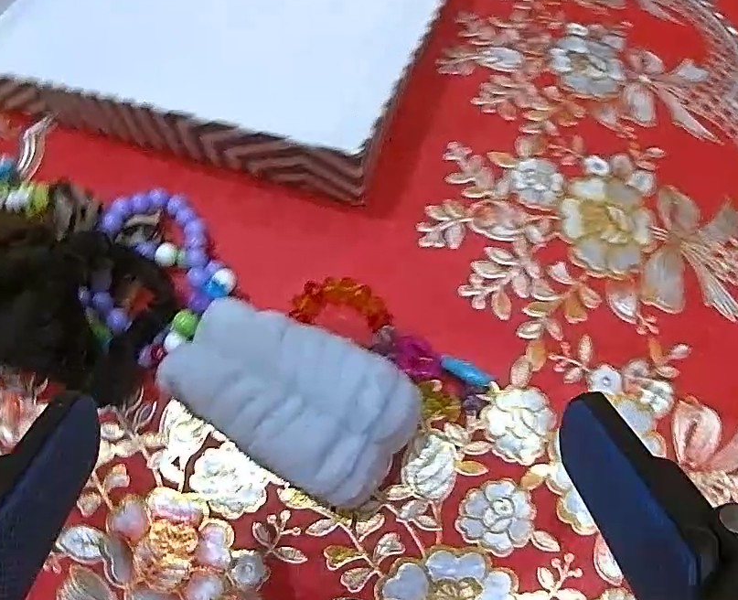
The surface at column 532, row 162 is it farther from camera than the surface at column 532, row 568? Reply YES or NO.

YES

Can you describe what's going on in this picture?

A gripper's two dark blue fingers reach in over a red cloth decorated with metallic-looking flowers. Between and beyond them lie a soft, pale fluffy item, some colourful beaded loops and a dark fuzzy bundle. At the top is part of a white-surfaced box or tray with zigzag-patterned sides.

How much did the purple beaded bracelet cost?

The photo can't tell me its price.

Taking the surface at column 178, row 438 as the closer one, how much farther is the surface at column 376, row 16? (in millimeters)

94

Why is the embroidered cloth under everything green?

It's actually red.

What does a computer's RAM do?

It temporarily holds data in use.

